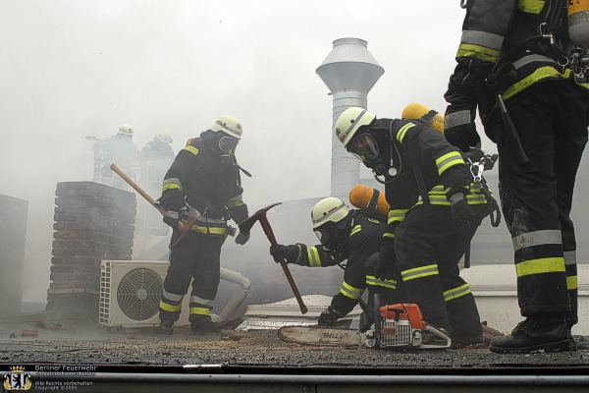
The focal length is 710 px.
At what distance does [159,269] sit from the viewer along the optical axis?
6191 millimetres

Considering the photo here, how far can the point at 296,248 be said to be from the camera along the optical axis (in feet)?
18.0

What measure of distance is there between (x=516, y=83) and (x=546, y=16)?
10.4 inches

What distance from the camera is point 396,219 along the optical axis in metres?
4.16

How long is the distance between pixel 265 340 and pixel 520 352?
2.19 meters

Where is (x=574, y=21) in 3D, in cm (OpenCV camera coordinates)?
(98, -61, 246)

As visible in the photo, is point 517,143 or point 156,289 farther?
point 156,289

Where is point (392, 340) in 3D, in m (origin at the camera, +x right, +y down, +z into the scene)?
(0.41, 0.61, 3.00)

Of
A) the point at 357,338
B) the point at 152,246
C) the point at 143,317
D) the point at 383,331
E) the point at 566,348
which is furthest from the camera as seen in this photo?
the point at 152,246

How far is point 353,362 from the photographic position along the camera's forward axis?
1.96 metres

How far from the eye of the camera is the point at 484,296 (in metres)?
5.81

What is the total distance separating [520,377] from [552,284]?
863 mm

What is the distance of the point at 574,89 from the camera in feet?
8.24

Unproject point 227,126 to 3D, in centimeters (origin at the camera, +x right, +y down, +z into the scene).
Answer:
(-61, -63, 639)

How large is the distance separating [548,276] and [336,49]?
978cm

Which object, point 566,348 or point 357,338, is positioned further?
point 357,338

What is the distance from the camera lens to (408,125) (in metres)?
4.13

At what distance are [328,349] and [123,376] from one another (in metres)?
1.61

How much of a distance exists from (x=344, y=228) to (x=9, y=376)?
3809 mm

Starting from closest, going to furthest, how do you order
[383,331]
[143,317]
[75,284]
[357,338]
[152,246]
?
[383,331] → [357,338] → [143,317] → [75,284] → [152,246]

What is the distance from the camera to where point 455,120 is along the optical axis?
2570 millimetres

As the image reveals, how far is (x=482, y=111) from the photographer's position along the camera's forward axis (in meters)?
2.69

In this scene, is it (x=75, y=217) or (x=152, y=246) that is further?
(x=152, y=246)
